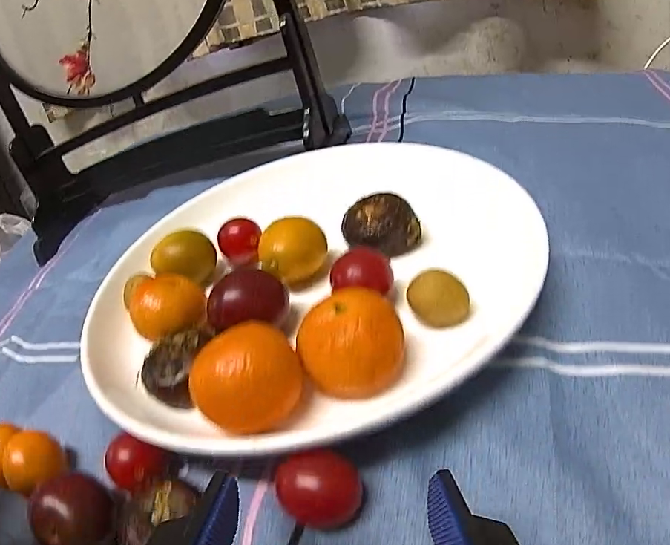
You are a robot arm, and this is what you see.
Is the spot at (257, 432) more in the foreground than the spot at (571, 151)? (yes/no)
Yes.
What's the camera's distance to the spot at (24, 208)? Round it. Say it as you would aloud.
Fifty-four inches.
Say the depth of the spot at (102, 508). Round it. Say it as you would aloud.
Six inches.
